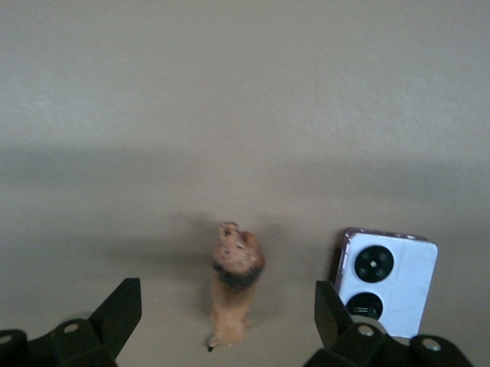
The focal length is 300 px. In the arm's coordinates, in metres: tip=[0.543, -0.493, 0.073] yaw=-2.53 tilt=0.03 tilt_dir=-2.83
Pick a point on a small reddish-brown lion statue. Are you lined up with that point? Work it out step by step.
Small reddish-brown lion statue: pixel (233, 287)
Spot straight below the gripper: (229, 287)
Error right in the image ≈ 0.003 m
Error up in the image ≈ -0.002 m
Image right, in the arm's axes = (cos(yaw), sin(yaw)) = (cos(-2.53), sin(-2.53)) = (-0.819, -0.574)
Image up, in the arm's axes = (-sin(yaw), cos(yaw)) = (0.574, -0.819)
Move = error right · image right + error up · image up = 0.003 · (-0.819, -0.574) + (-0.002) · (0.574, -0.819) = (-0.004, 0.000) m
Goal = tip + move = (0.543, -0.493) + (-0.004, 0.000) = (0.539, -0.493) m
Length of the move = √((-0.004)² + 0.000²) = 0.004 m
Lined up (within 0.02 m)? 0.004 < 0.02, so yes
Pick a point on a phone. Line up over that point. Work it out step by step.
Phone: pixel (387, 284)
Spot straight below the gripper: (229, 287)
Error right in the image ≈ 0.123 m
Error up in the image ≈ -0.024 m
Image right, in the arm's axes = (cos(yaw), sin(yaw)) = (cos(-2.53), sin(-2.53)) = (-0.819, -0.574)
Image up, in the arm's axes = (-sin(yaw), cos(yaw)) = (0.574, -0.819)
Move = error right · image right + error up · image up = 0.123 · (-0.819, -0.574) + (-0.024) · (0.574, -0.819) = (-0.115, -0.051) m
Goal = tip + move = (0.543, -0.493) + (-0.115, -0.051) = (0.428, -0.544) m
Length of the move = √((-0.115)² + (-0.051)²) = 0.126 m
Lined up to begin with (within 0.02 m)? 0.126 ≥ 0.02, so no
